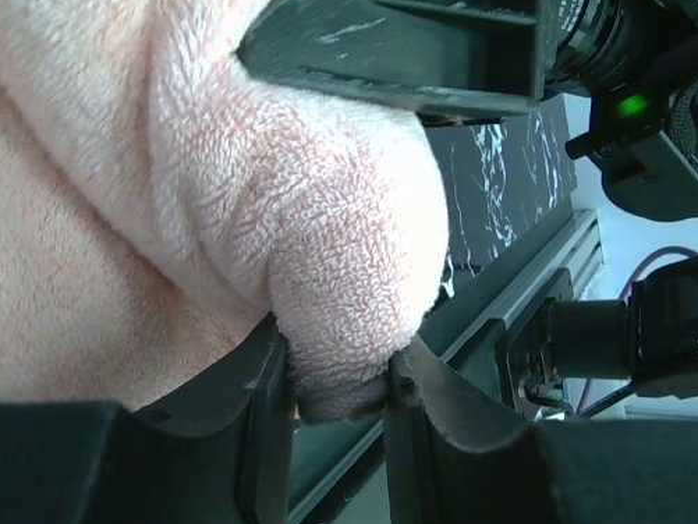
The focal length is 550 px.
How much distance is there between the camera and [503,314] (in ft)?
1.308

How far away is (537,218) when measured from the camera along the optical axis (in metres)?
0.486

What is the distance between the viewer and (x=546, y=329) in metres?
0.422

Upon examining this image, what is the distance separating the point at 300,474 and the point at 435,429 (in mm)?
171

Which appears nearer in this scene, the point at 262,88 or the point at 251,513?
the point at 251,513

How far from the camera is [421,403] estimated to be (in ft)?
0.277

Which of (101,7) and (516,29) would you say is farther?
(516,29)

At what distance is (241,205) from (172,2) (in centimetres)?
4.4

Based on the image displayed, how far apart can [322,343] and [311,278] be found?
1.4cm

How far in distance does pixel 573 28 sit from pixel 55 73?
165 millimetres

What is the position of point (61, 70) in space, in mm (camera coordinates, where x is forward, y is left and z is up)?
(113, 60, 40)

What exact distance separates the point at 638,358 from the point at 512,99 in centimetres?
30.9

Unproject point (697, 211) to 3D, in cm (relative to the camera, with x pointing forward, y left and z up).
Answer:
(24.5, -15.8, 2.3)

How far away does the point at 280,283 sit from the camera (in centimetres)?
11.6

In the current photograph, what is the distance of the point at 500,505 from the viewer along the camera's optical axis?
0.155 ft

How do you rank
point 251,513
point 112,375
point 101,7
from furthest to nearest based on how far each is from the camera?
point 112,375 → point 101,7 → point 251,513

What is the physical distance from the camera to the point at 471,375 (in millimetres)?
339

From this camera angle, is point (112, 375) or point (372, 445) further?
point (372, 445)

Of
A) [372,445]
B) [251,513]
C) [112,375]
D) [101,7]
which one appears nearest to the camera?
[251,513]

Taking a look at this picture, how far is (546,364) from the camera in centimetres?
41.4

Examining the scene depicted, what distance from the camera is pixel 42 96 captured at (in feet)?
0.380

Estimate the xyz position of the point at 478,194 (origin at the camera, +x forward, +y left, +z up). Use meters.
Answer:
(0.380, -0.091, 0.047)

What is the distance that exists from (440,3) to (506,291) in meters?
0.333
